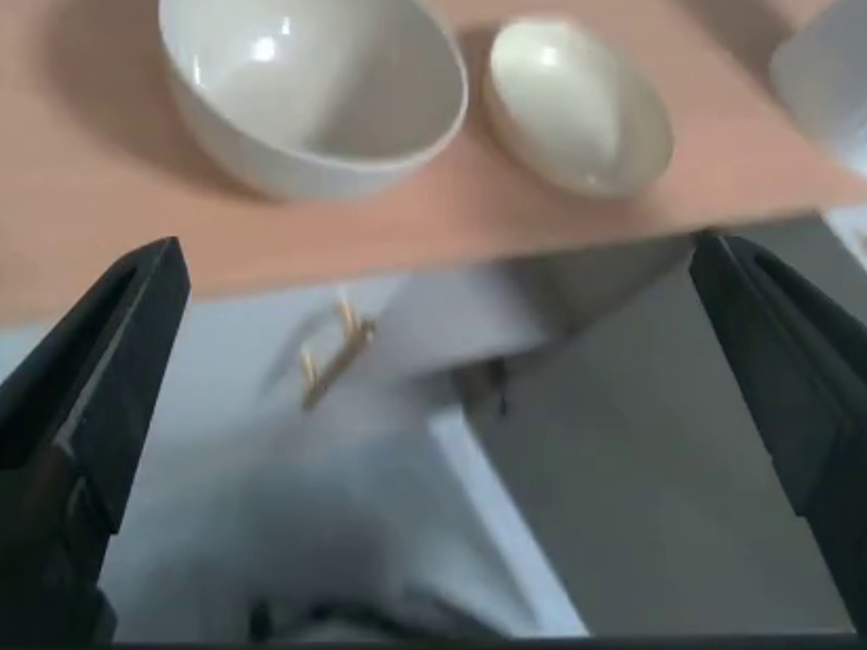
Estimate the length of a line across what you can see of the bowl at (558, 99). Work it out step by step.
Actual size ~ 13.7 cm
Opposite edges: (489, 53), (664, 170)
Size in the image = sqrt((664 - 489)**2 + (170 - 53)**2) = 211 px
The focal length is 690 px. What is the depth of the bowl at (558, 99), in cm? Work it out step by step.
Depth = focal length * actual size / size in the image = 690 * 13.7 / 211 = 44.8 cm
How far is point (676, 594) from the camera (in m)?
0.843
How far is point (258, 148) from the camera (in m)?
0.277
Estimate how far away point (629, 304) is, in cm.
76.6
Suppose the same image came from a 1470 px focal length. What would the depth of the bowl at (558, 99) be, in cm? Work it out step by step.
Depth = focal length * actual size / size in the image = 1470 * 13.7 / 211 = 95.4 cm
